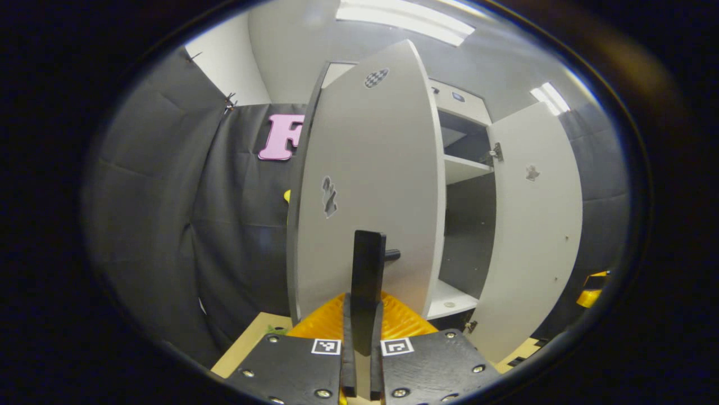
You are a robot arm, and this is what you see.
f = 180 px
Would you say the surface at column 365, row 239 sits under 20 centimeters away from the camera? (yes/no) yes
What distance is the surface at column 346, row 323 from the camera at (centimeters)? 7.5 centimeters
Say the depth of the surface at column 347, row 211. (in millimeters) 140 millimeters
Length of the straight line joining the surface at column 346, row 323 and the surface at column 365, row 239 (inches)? 2.1 inches
